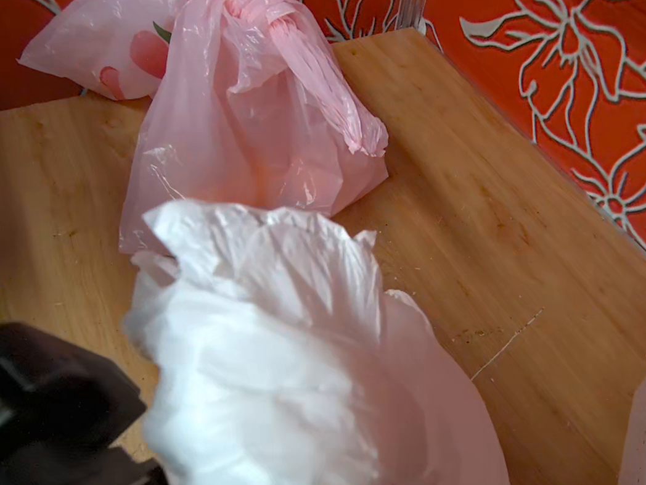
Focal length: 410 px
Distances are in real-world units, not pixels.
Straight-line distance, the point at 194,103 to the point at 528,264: 40.9 cm.
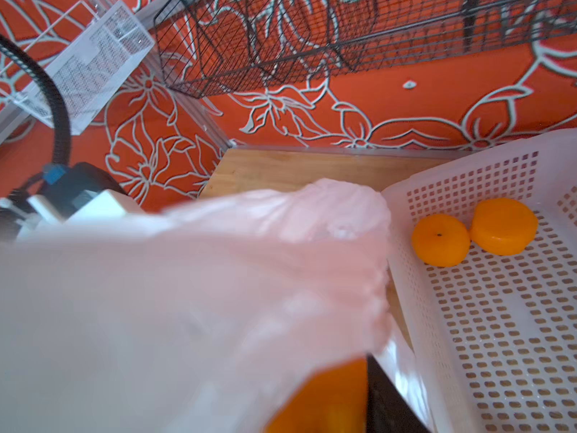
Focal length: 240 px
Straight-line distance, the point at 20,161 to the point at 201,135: 45.0 cm.
